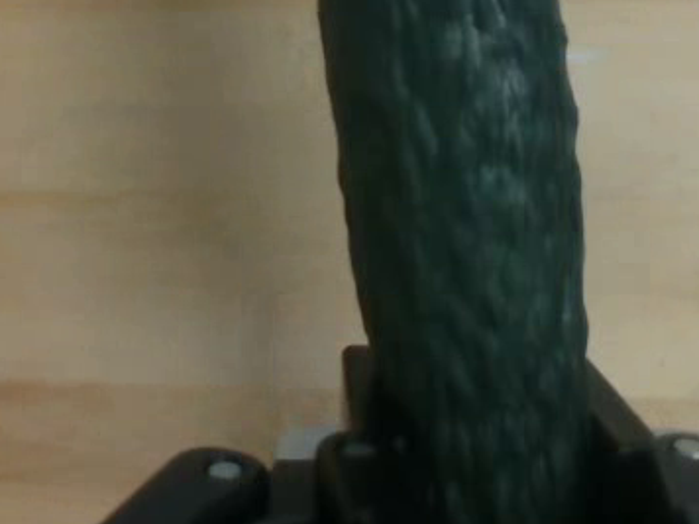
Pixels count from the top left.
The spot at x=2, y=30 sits 268 mm from the camera.
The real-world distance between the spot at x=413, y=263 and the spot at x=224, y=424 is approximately 121 mm.
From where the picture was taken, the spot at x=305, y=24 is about 265 mm away.
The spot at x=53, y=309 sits 259 mm from the camera.
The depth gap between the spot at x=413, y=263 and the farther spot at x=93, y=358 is 114 mm.
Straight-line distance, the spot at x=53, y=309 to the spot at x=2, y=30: 66 mm.
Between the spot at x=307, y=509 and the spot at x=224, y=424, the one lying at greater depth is the spot at x=224, y=424.
